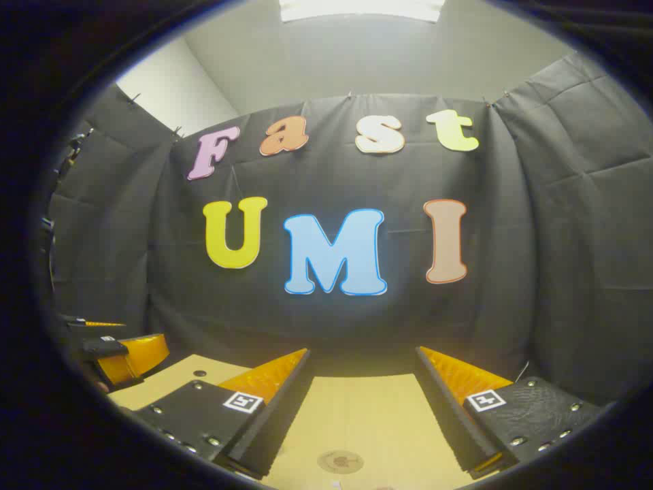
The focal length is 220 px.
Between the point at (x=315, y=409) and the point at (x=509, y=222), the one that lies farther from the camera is the point at (x=509, y=222).
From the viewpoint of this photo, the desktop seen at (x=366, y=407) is 412 millimeters away.
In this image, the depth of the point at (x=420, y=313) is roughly 552 millimeters.
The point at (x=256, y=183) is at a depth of 756 millimeters.
